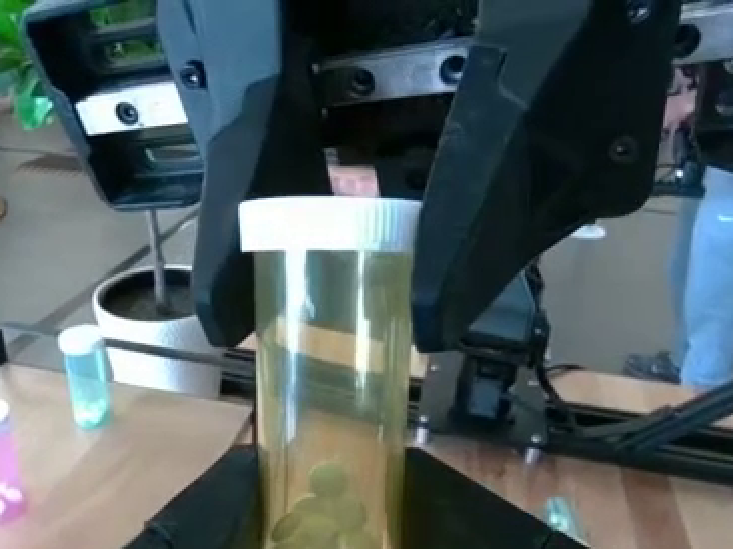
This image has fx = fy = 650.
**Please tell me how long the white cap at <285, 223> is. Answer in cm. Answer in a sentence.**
The actual length of the white cap at <285, 223> is close to 2.5 cm.

